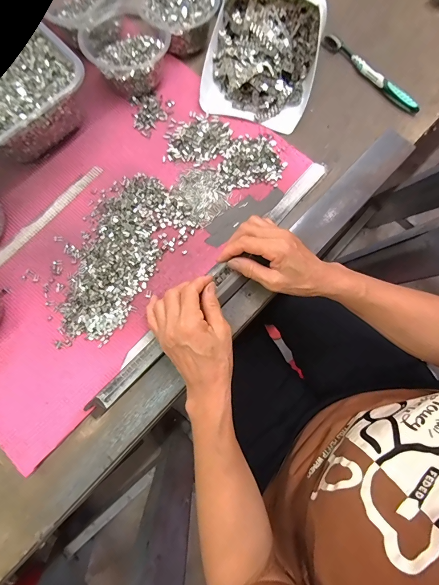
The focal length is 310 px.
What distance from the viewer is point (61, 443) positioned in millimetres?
354

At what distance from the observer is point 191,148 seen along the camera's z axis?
1.406ft

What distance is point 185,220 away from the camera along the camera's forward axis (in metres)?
0.409

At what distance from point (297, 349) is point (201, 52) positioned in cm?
53.5

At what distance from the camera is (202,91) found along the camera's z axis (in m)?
0.448

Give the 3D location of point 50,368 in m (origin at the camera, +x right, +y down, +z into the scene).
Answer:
(-0.203, 0.091, 0.370)

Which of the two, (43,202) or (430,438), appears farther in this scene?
(43,202)

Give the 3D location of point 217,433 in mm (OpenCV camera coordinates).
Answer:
(-2, 143, 311)

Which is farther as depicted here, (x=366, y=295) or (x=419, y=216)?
(x=419, y=216)

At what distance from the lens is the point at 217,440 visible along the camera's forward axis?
0.311 m

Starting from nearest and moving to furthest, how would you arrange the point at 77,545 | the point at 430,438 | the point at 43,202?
the point at 430,438, the point at 43,202, the point at 77,545

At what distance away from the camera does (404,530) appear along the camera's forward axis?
0.744 feet

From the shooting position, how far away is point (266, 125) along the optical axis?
1.464 ft

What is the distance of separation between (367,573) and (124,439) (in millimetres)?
261

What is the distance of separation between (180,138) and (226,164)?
78 millimetres

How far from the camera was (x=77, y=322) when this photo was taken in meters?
0.379

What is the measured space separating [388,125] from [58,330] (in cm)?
53.6

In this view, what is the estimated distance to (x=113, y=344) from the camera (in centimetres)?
37.5

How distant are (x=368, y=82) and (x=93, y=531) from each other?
3.805 ft

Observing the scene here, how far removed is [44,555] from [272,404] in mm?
890

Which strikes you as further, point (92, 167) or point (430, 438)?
point (92, 167)

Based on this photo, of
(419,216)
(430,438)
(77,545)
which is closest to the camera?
(430,438)

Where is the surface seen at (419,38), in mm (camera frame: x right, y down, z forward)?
(318, -402, 488)
